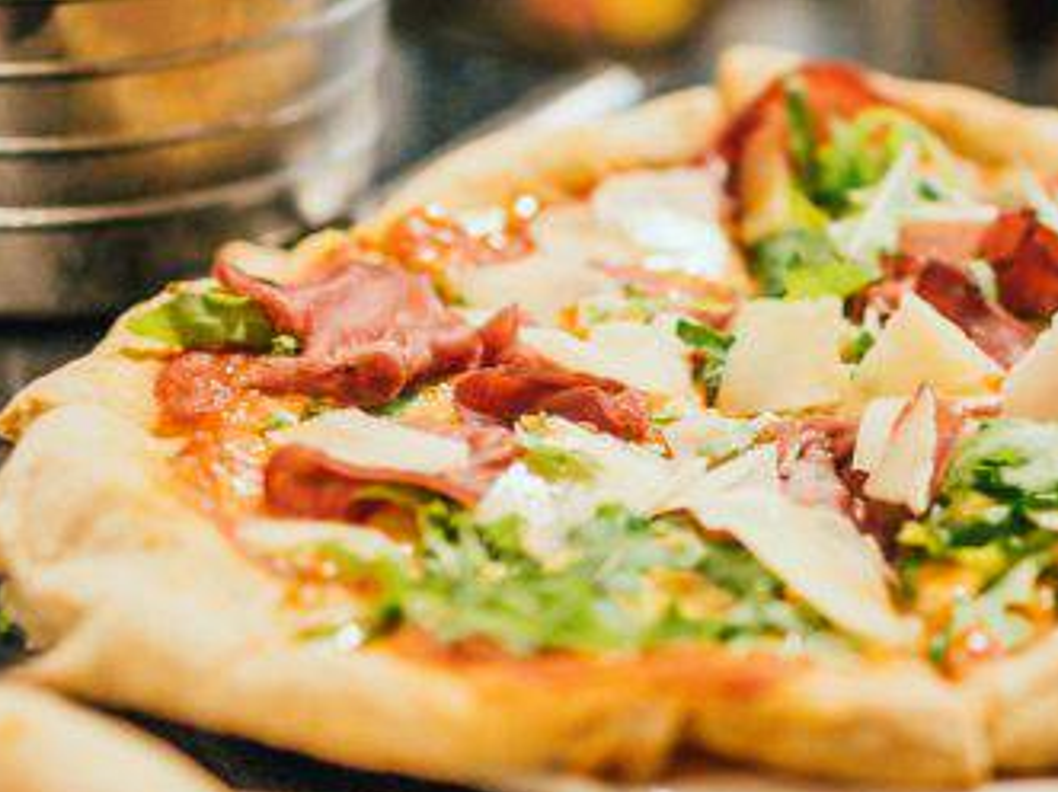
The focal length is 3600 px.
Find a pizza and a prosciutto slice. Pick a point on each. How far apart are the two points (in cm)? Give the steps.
Pizza: at (707, 445), depth ~ 69.2 cm
Prosciutto slice: at (362, 333), depth ~ 71.9 cm
Offset across the image ~ 7.5 cm
Depth offset = 71.9 - 69.2 = 2.7 cm
Distance = sqrt(offset across the image**2 + depth offset**2) = sqrt(7.5**2 + 2.7**2) = 8.0 cm
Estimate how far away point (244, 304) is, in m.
0.72
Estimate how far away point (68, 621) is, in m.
0.62
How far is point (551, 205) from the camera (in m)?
0.82
